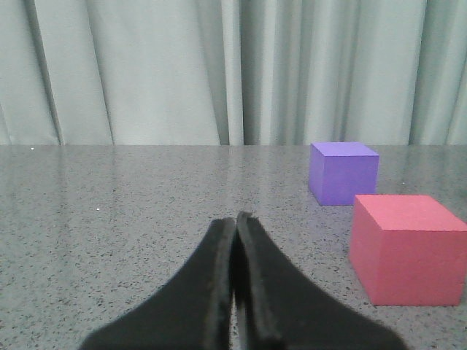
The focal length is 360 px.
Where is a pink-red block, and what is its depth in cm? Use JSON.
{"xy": [409, 242], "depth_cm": 23.7}
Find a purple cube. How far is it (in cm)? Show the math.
Pixel: (343, 167)
Opposite edges: (309, 173), (376, 173)
Apparent size = 376 - 309 = 67 px
True size ≈ 8.0 cm
Depth = focal length * true size / apparent size = 360 * 8.0 / 67 = 43.0 cm
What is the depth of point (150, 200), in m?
0.43
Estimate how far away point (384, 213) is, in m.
0.26
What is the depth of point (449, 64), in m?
0.63
